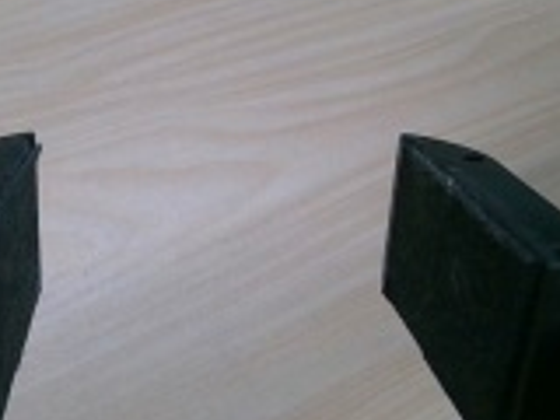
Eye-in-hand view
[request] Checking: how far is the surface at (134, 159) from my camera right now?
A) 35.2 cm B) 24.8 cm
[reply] B)
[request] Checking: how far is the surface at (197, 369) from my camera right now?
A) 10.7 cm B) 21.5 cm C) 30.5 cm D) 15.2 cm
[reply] B)
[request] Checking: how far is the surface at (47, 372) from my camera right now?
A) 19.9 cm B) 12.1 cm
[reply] A)
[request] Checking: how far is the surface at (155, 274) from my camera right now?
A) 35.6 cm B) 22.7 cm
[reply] B)
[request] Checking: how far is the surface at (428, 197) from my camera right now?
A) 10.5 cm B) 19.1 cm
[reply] A)
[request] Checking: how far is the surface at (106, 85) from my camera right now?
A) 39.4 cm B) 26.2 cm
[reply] B)
